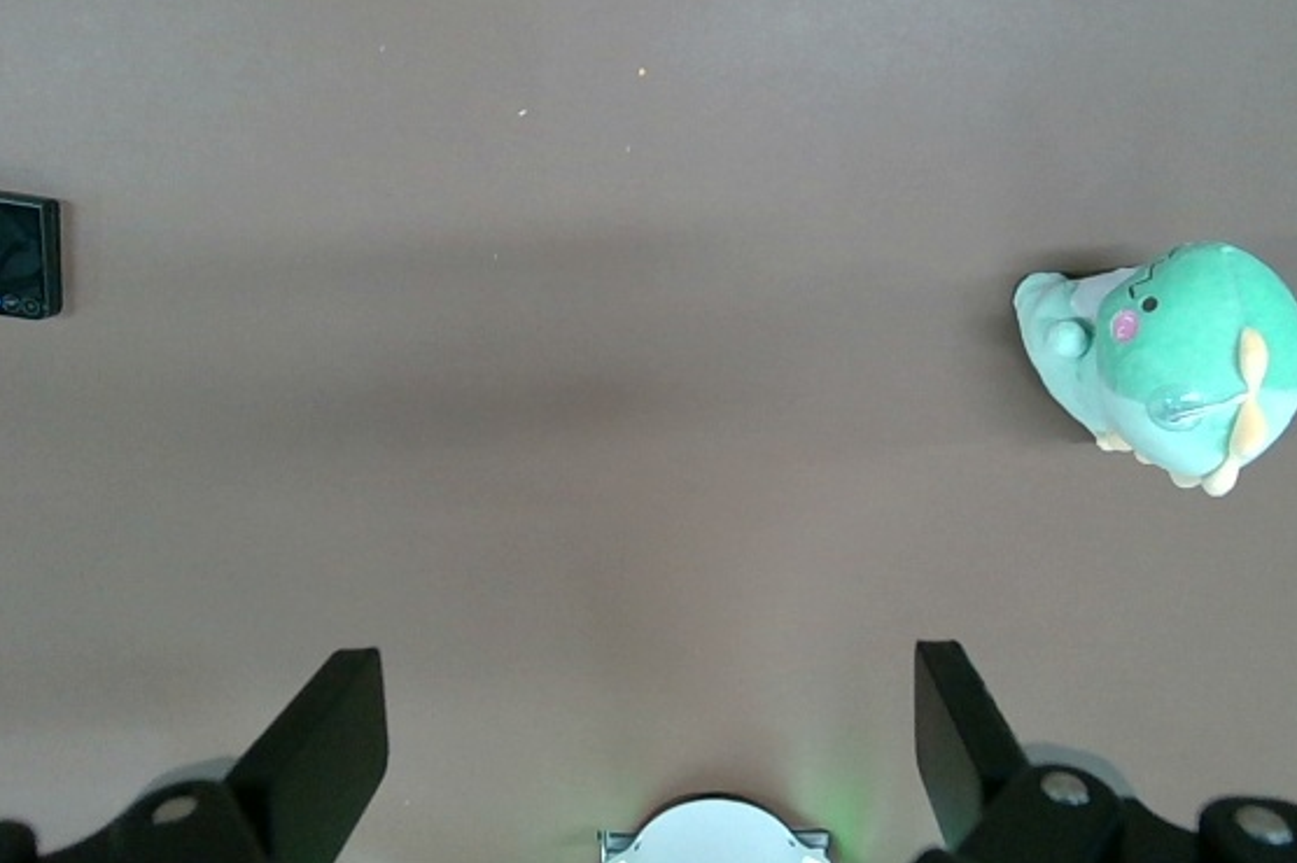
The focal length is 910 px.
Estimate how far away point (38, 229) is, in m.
0.60
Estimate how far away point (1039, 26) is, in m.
0.57
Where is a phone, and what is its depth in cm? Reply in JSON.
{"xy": [8, 229], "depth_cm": 60.0}
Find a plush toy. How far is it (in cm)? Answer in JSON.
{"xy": [1179, 353], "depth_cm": 45.0}
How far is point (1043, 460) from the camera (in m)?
0.64
